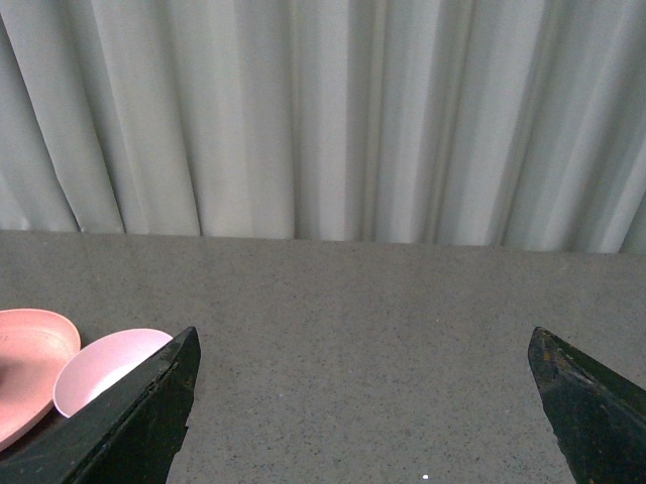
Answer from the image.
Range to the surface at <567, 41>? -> about 0.586 m
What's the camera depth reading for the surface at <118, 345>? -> about 0.452 m
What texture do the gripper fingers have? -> The black fingers have a fine ridged, grid-like texture.
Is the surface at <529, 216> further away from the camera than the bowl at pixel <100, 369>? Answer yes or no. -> yes
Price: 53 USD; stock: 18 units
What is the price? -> 53 USD
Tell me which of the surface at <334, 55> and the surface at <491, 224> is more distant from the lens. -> the surface at <491, 224>
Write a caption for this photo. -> Two pinkish dishes sit at the left of a grey speckled surface in front of a pale curtain.
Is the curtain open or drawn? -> The curtain is drawn across the whole background.
